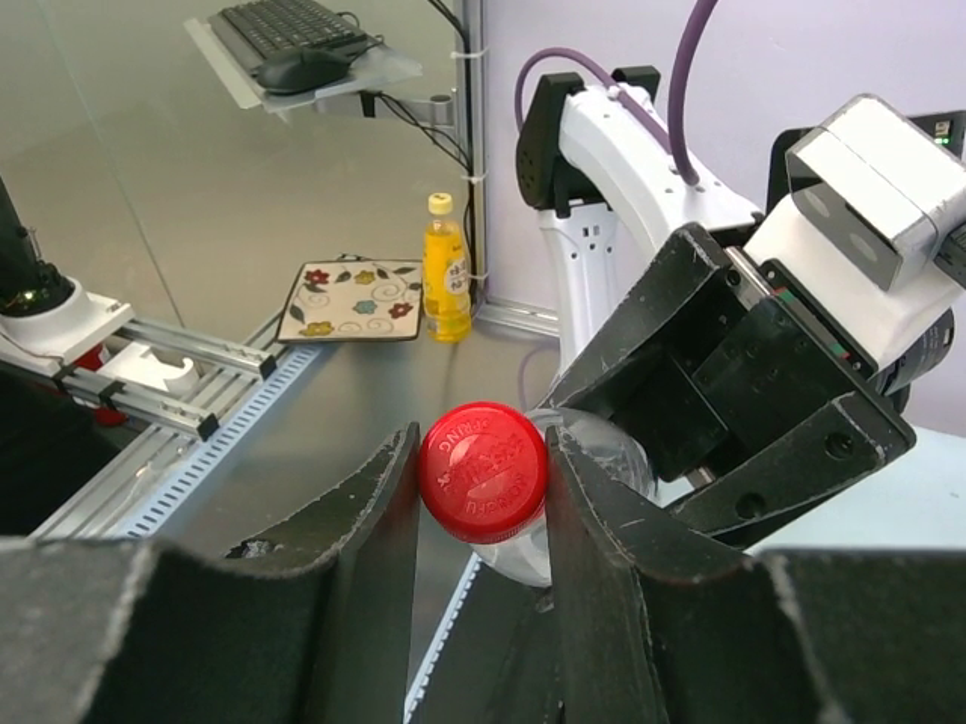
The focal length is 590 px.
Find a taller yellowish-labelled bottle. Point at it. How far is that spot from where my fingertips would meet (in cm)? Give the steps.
Where the fingertips would meet: pixel (484, 432), depth ≈ 14.9 cm
Taller yellowish-labelled bottle: pixel (447, 305), depth ≈ 83.2 cm
Ahead = object depth - fingertip depth = 83.2 - 14.9 = 68.3 cm
Right of the fingertips ≈ -5.8 cm
Down from the fingertips ≈ -10.1 cm
Straight-line distance = sqrt(ahead^2 + right^2 + down^2) = sqrt(68.3^2 + (-5.8)^2 + (-10.1)^2) = 69.3 cm
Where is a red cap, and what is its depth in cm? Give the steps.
Location: (485, 453)
Opposite edges: (483, 403), (483, 543)
Span in the image = 543 - 403 = 140 px
Physical span ≈ 3.1 cm
Depth = focal length * physical span / span in the image = 590 * 3.1 / 140 = 13.1 cm
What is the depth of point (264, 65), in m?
0.616
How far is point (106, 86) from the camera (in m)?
1.594
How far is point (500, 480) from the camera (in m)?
0.129
